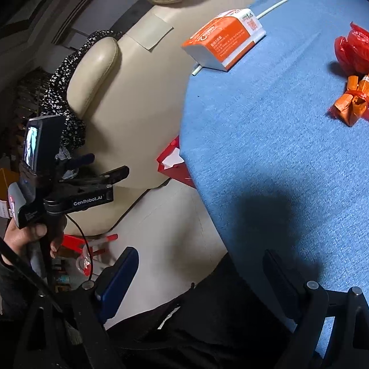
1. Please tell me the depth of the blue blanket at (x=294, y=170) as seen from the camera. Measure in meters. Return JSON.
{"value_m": 0.139}
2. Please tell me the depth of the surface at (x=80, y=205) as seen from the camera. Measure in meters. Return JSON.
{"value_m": 0.164}
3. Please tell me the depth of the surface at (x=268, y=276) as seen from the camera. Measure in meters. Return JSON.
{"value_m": 0.088}
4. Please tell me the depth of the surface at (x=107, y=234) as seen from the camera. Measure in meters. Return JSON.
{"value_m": 1.708}
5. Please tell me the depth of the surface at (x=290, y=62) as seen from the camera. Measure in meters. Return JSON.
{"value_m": 0.166}
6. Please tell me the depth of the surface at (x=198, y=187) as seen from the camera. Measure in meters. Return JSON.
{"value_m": 0.216}
